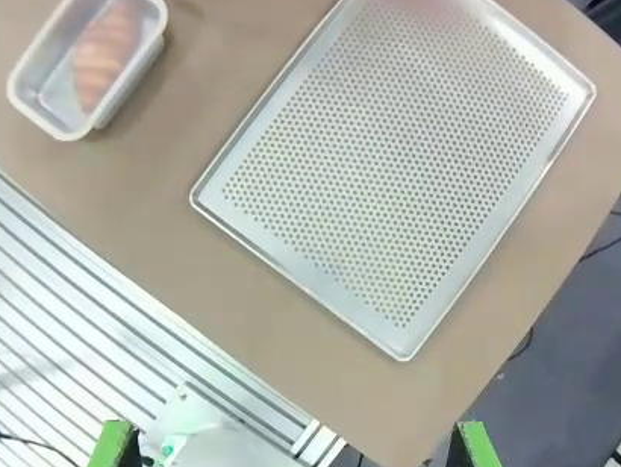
From the camera's point of view, is the open container near (87, 49) more than 1.4 meters away?
[1] Yes
[2] No
2
what depth is pixel (542, 67) at
[1] 0.605 meters
[2] 1.024 meters
1
Please tell me the depth of pixel (282, 156) as seen from the camera.
[1] 0.607 meters
[2] 0.393 meters
1
the depth at pixel (424, 17)?
[1] 0.226 meters
[2] 0.996 meters
[3] 0.608 meters
[4] 0.371 meters
3
Between pixel (424, 17) and the open container near (87, 49), how far is it?
[1] 1.403 meters
[2] 0.742 meters
[3] 0.392 meters
3
Of the two, pixel (491, 329) and pixel (596, 393), which is closest to the camera?
[1] pixel (596, 393)
[2] pixel (491, 329)
2
